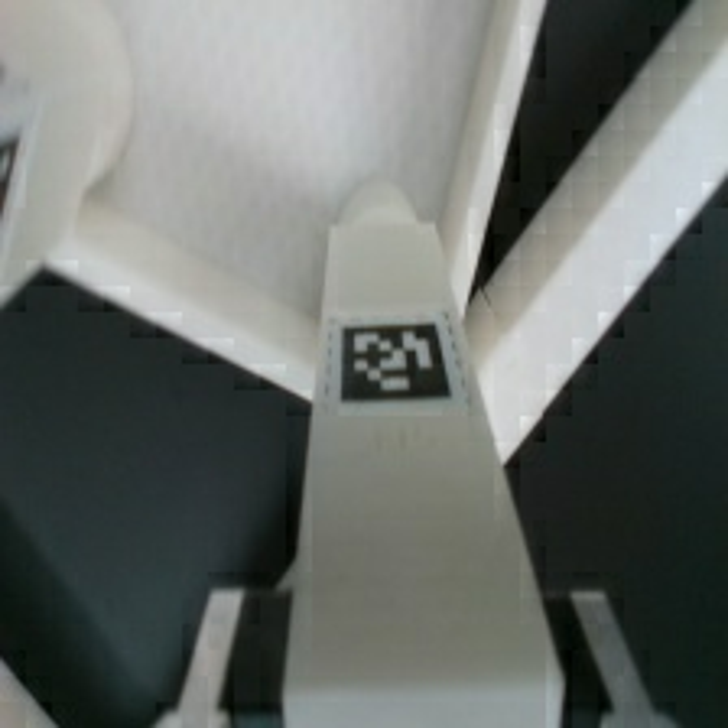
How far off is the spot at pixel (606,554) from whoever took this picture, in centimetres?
It's 21.5 cm away.

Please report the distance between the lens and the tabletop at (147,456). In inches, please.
Maybe 7.7 in.

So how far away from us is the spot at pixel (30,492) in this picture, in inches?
7.7 in or so.

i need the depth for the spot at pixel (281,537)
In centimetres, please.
That's 20.6 cm.

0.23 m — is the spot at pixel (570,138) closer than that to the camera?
Yes

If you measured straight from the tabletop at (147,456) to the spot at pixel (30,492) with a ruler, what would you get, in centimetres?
Around 4.5 cm.

